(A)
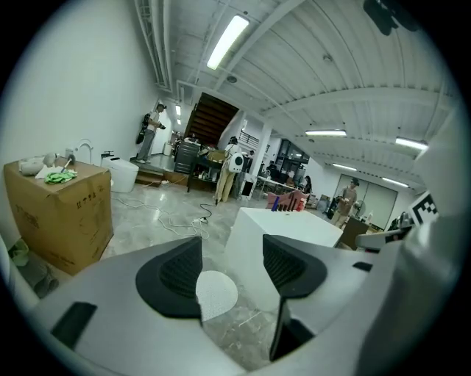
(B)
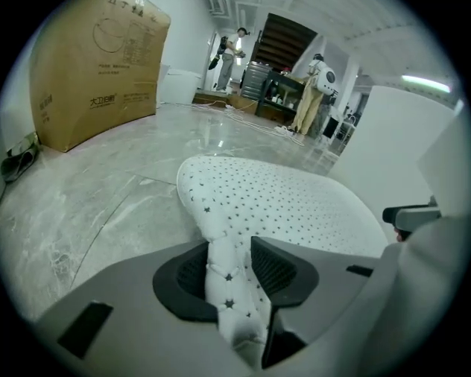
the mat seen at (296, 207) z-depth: 0.5 ft
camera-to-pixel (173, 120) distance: 1.5 ft
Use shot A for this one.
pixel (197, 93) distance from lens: 8.4 ft
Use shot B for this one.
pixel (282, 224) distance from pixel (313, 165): 1.4 ft
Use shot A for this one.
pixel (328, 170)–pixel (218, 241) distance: 21.3 ft
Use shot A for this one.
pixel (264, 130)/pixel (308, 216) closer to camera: pixel (308, 216)
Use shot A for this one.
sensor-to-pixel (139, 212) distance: 3.8 ft
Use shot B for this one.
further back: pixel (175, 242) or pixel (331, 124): pixel (331, 124)
